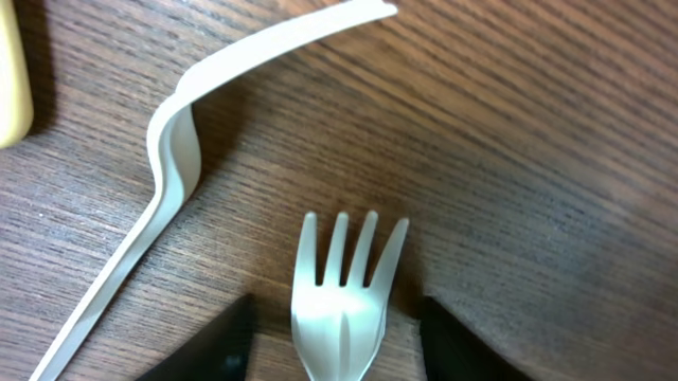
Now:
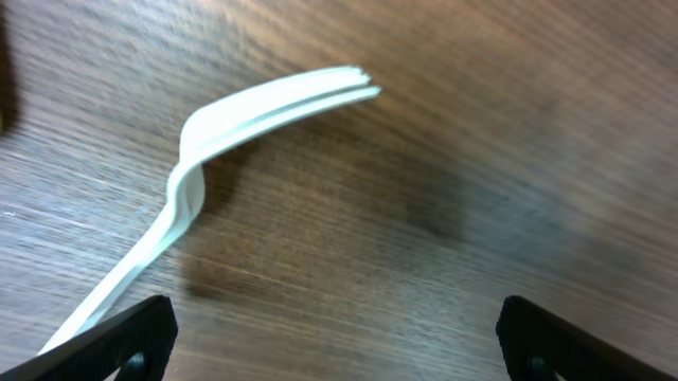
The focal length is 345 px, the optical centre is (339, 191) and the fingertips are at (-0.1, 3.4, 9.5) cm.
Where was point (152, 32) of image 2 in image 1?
[197, 20]
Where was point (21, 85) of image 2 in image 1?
[61, 79]
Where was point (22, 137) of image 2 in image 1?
[59, 134]
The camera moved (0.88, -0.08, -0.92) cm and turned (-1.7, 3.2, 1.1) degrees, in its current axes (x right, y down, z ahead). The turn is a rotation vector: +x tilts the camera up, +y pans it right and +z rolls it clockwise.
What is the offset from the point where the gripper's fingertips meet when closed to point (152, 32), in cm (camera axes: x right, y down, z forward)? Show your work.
Match in image 1: (197, 20)
Lens distortion: small
Corrected for the turn = (197, 20) rotated by (1.7, -3.2, -1.1) degrees = (168, 6)
Disparity in y = 6 − 32 = -26 px
Pixels from centre = 6 − 191 = -185 px
Depth = (focal length × move down − pixels from centre × move ahead) / disparity = (345 × (-0.08) − (-185) × (-0.92)) / (-26) = (-27.6 − 170.2) / (-26) = -197.8 / (-26) = 7.6 cm
Right of the camera = (x − centre x) × depth / focal length = (152 − 339) × 7.6 / 345 = -4.1 cm
Down from the camera = (y − centre y) × depth / focal length = (32 − 191) × 7.6 / 345 = -3.5 cm
From the fingertips = (right, down, depth) − fingertips = (-4.1, -3.5, 7.6) − (-0.1, 3.4, 9.5) = (-4.0, -6.9, -1.9) cm
Between the fingers? no
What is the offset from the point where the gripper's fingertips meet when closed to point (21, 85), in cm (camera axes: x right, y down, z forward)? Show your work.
Match in image 1: (61, 79)
Lens distortion: small
Corrected for the turn = (61, 79) rotated by (1.7, -3.2, -1.1) degrees = (22, 68)
Disparity in y = 68 − 85 = -17 px
Pixels from centre = 68 − 191 = -123 px
Depth = (focal length × move down − pixels from centre × move ahead) / disparity = (345 × (-0.08) − (-123) × (-0.92)) / (-17) = (-27.6 − 113.16) / (-17) = -140.76 / (-17) = 8.3 cm
Right of the camera = (x − centre x) × depth / focal length = (21 − 339) × 8.3 / 345 = -7.7 cm
Down from the camera = (y − centre y) × depth / focal length = (85 − 191) × 8.3 / 345 = -2.6 cm
From the fingertips = (right, down, depth) − fingertips = (-7.7, -2.6, 8.3) − (-0.1, 3.4, 9.5) = (-7.6, -6.0, -1.2) cm
Between the fingers? no
